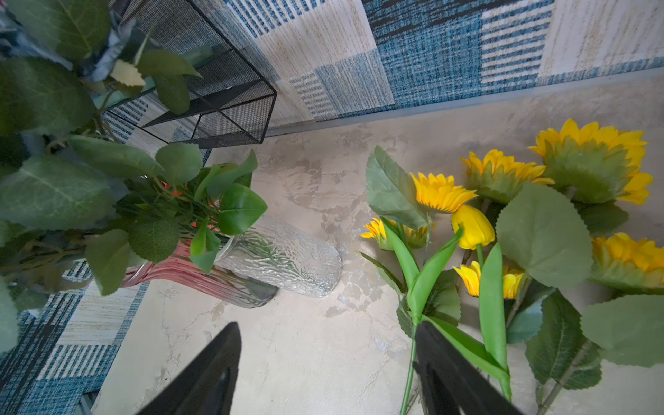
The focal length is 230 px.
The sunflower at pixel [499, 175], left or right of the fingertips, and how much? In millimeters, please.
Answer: The TCP must translate sideways to align with the sunflower at pixel [499, 175], by 185 mm right.
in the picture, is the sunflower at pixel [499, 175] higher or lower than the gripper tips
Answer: The sunflower at pixel [499, 175] is higher in the picture.
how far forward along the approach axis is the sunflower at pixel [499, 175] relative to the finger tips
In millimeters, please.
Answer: To be level with the sunflower at pixel [499, 175], the gripper must still advance 181 mm.
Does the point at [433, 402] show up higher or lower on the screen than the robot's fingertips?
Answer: In the shot, the point at [433, 402] appears lower than the robot's fingertips.
